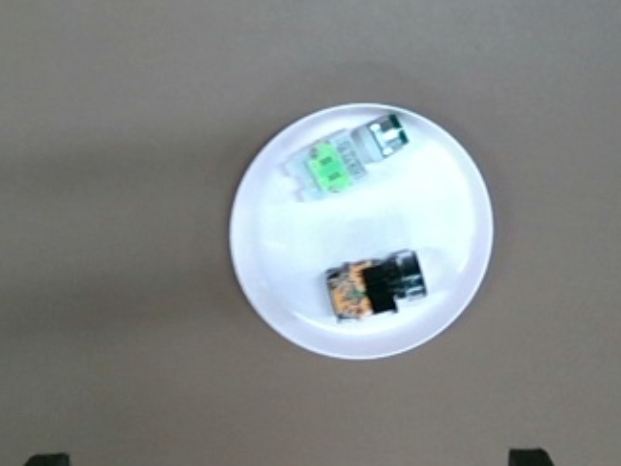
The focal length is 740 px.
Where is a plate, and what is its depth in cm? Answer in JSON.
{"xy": [421, 201], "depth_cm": 53.3}
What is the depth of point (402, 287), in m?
0.517
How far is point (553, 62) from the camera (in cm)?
52.1
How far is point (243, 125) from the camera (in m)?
0.517
